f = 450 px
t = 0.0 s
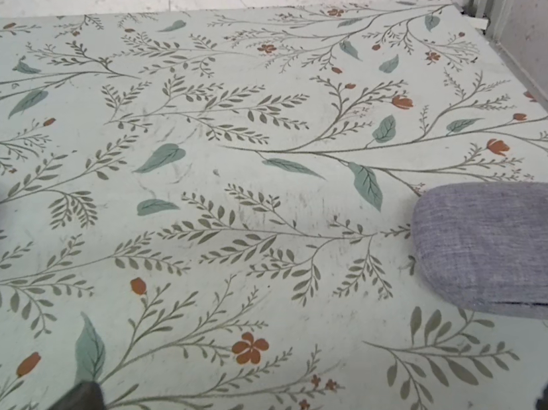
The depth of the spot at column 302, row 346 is 20.8 centimetres.
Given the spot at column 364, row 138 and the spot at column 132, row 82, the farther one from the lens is the spot at column 132, row 82.
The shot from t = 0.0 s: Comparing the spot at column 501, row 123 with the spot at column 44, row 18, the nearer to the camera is the spot at column 501, row 123.
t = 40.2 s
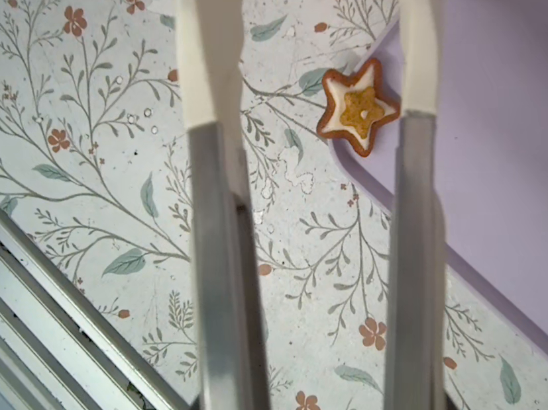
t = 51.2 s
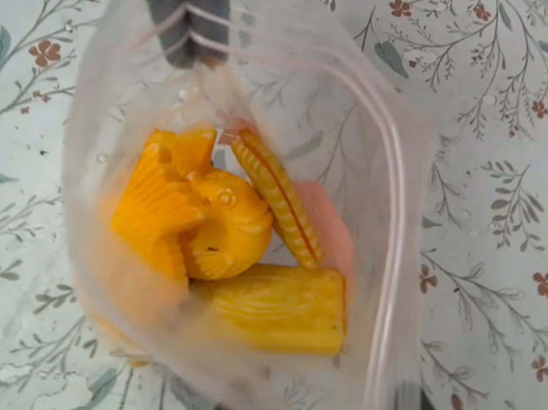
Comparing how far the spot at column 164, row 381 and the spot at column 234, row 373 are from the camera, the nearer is the spot at column 234, row 373.
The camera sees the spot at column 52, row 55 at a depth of 25.7 centimetres.
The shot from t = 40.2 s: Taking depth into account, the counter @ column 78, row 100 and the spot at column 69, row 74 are 1.8 centimetres apart.
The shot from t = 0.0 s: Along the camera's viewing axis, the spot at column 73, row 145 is 30.2 centimetres out.
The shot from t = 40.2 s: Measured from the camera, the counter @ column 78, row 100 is 32.1 centimetres away.
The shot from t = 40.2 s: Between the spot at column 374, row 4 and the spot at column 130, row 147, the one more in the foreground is the spot at column 374, row 4.
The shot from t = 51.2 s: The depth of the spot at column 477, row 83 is 30.7 centimetres.
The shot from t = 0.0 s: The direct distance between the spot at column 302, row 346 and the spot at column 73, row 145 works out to 19.5 centimetres.
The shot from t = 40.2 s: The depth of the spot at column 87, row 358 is 34.1 centimetres.
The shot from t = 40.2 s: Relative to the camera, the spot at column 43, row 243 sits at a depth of 34.1 centimetres.
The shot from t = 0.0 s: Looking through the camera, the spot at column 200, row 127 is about 31.0 centimetres away.
